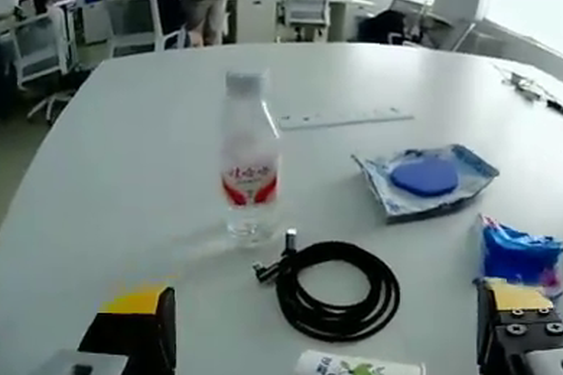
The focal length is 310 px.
The physical width of the small white bottle at 250,159 comes out to 4.7 centimetres.
Between the small white bottle at 250,159 and the blue tissue pack at 455,173, the one that lies farther from the camera is the blue tissue pack.
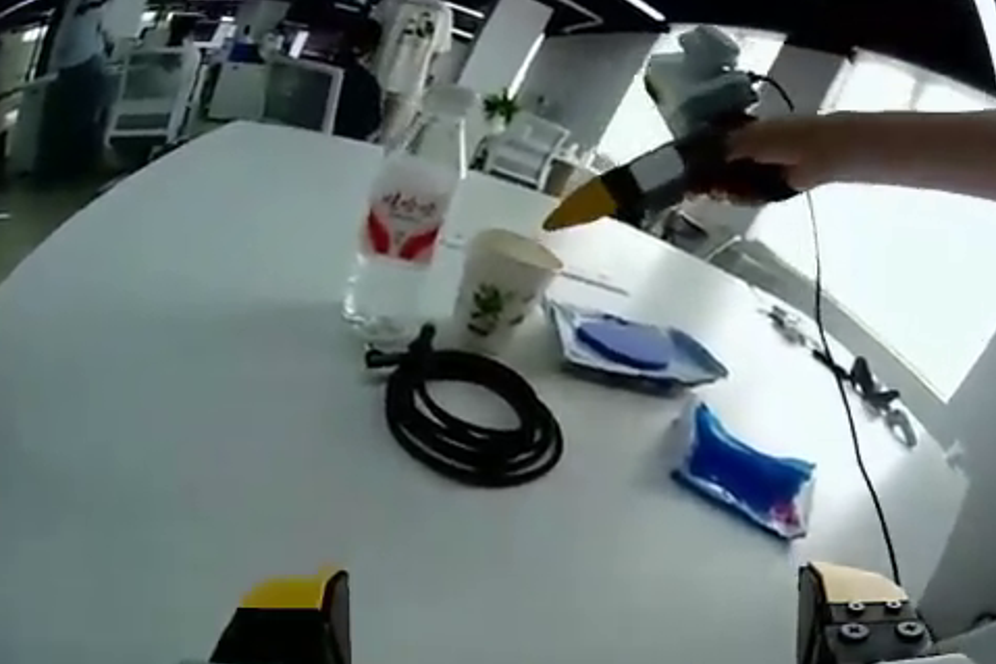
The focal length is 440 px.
The physical width of the paper cup at 510,269 comes out to 5.6 centimetres.
Between the blue tissue pack at 751,483 and the blue disc at 645,348, the one that lies farther from the camera is the blue disc.
